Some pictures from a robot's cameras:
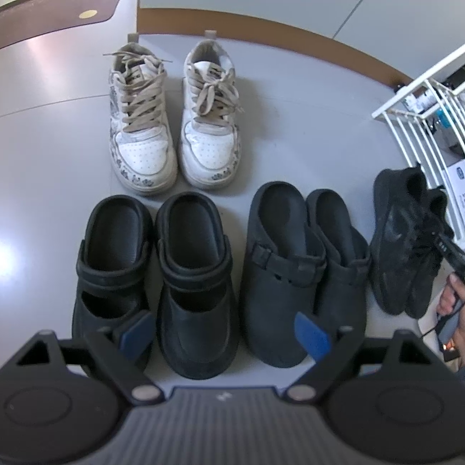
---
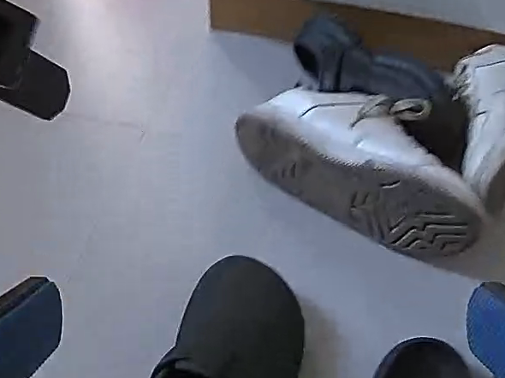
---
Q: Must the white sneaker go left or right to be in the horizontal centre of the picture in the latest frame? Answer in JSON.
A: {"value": "left"}
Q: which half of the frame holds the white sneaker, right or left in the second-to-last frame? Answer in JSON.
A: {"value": "left"}
